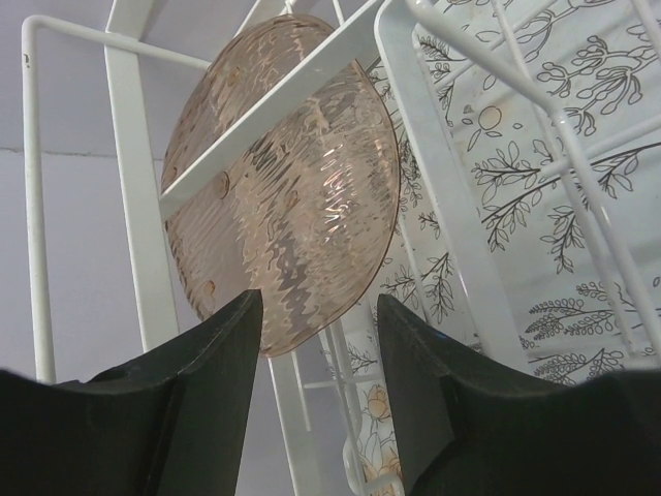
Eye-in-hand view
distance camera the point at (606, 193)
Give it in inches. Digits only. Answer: 5.0
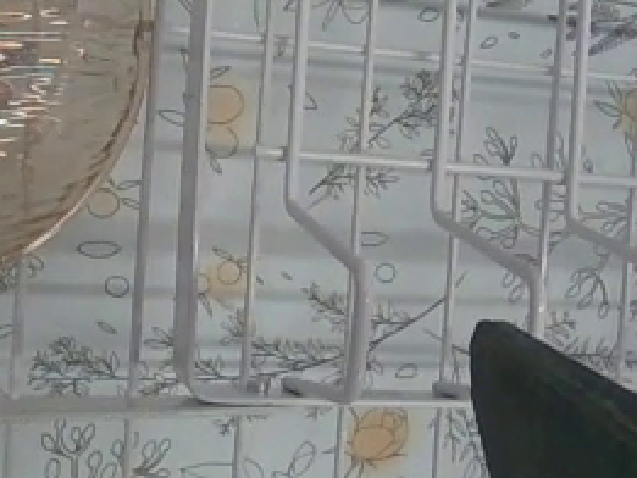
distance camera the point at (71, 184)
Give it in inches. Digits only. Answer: 9.7
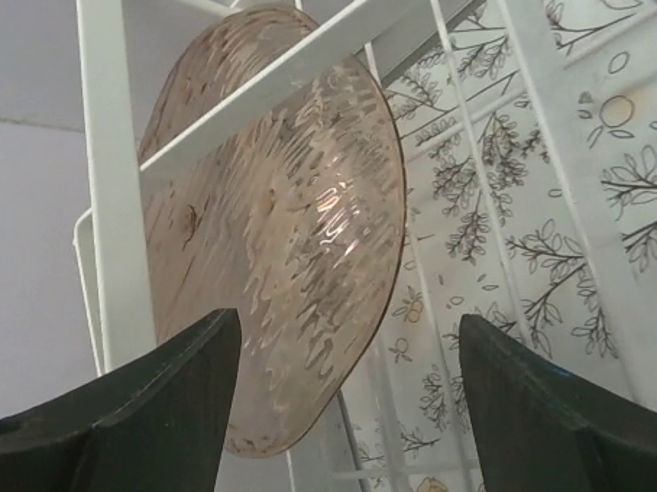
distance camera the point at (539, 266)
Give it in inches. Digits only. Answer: 6.8
